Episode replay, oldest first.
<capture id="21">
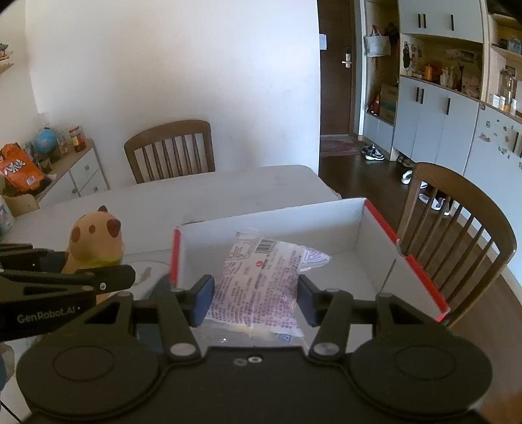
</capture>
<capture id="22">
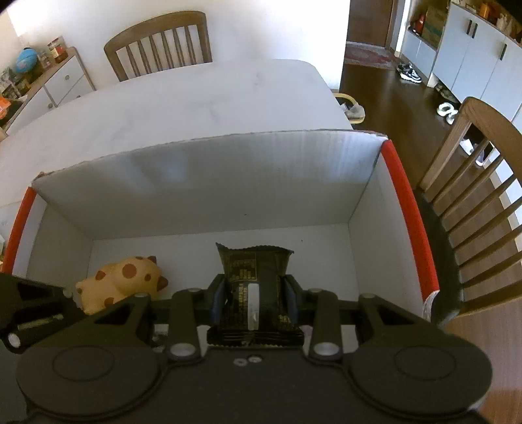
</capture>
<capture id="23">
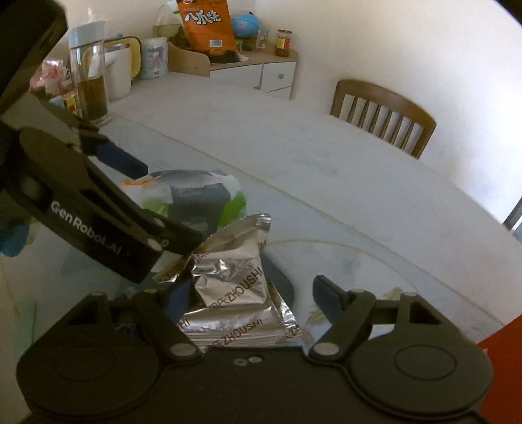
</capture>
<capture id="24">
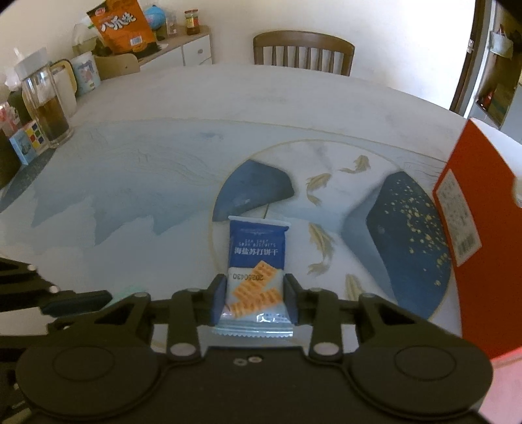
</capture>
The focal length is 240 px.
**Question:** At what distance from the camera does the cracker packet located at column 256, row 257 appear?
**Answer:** 0.15 m

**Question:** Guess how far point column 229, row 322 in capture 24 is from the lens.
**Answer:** 0.13 m

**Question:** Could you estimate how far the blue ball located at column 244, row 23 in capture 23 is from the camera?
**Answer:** 0.84 m

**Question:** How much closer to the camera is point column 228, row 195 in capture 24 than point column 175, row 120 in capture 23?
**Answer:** 0.15 m

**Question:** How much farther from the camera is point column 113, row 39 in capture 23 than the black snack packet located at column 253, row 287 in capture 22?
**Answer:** 0.27 m

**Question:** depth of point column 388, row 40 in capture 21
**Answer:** 1.84 m

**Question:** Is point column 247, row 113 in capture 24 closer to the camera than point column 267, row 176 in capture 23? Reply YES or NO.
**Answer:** NO

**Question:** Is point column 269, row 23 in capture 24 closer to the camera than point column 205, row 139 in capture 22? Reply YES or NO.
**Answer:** NO

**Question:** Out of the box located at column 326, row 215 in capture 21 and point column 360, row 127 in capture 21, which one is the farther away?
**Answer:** point column 360, row 127 in capture 21

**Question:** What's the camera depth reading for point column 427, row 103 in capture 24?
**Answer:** 0.42 m

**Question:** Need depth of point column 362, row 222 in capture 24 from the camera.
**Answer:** 0.21 m

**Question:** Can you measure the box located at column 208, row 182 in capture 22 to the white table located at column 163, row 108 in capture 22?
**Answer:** 0.26 m

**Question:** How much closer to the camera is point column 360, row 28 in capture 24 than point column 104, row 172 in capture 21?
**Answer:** 0.47 m

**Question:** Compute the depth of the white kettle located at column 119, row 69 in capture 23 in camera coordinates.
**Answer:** 0.39 m

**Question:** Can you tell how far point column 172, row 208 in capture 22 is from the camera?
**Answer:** 0.19 m

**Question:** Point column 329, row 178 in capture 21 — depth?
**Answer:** 2.11 m

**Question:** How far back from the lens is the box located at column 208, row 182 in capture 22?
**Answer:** 0.16 m

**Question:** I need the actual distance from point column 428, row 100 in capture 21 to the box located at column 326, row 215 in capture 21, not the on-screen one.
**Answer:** 2.06 m

